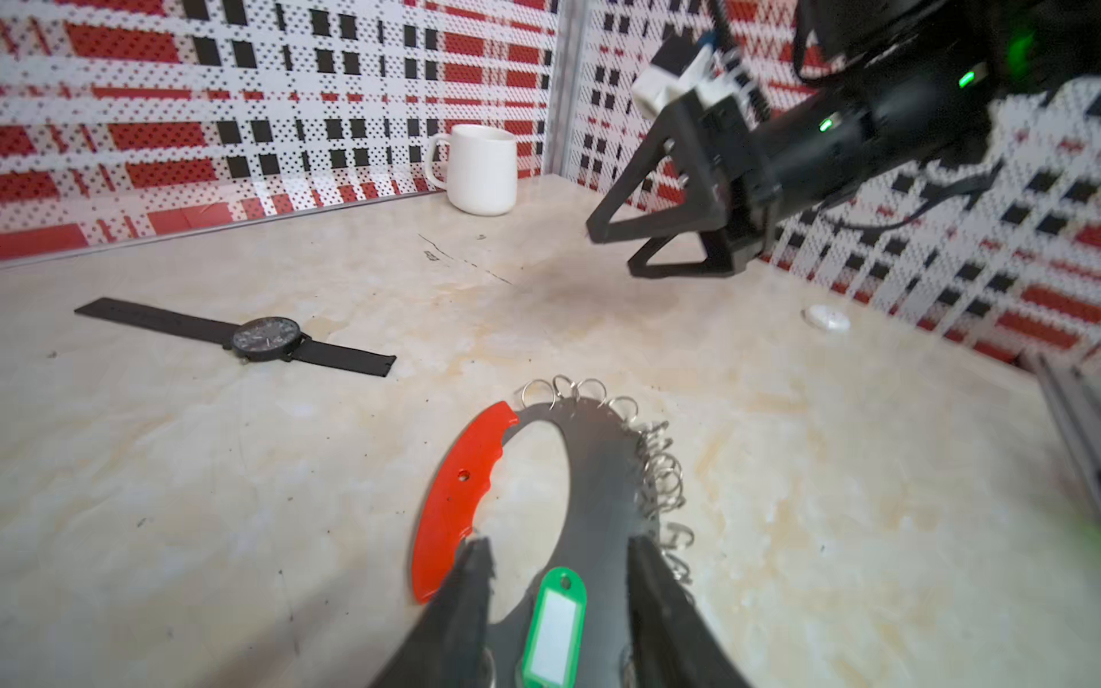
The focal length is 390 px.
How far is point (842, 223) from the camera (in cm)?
54.1
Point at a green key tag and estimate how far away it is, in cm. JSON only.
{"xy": [554, 625], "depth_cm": 17.2}
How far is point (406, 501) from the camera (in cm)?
20.6
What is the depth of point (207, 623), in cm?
15.4
